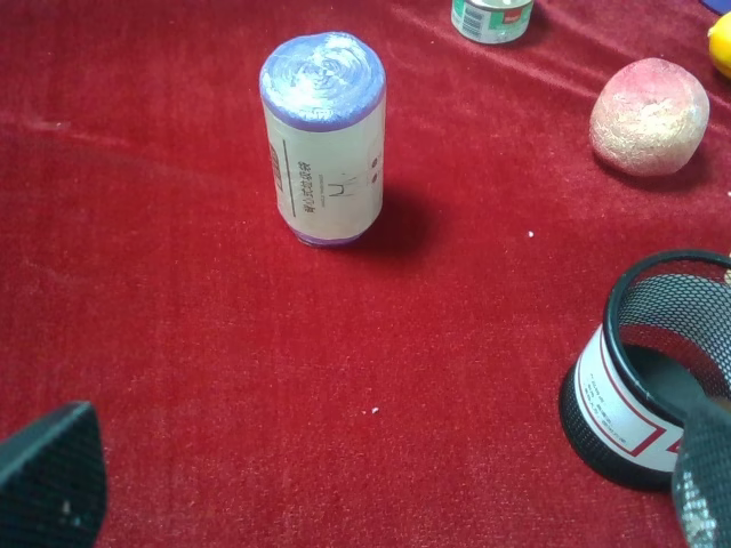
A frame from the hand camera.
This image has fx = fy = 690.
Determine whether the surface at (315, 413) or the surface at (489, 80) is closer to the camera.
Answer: The surface at (315, 413).
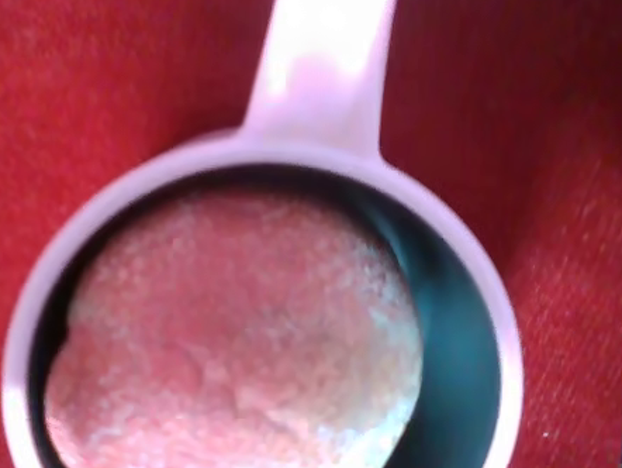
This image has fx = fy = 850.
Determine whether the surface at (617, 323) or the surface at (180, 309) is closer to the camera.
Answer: The surface at (180, 309).
